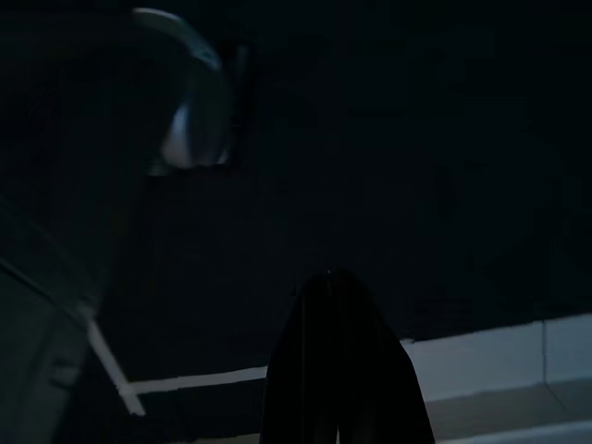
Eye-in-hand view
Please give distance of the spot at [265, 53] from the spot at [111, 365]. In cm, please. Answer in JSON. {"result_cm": 72.1}
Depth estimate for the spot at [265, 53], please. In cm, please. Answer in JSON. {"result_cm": 55.9}
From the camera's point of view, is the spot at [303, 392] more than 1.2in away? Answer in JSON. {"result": true}
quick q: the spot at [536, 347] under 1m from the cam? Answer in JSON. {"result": true}
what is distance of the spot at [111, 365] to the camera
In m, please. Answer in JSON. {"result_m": 0.807}
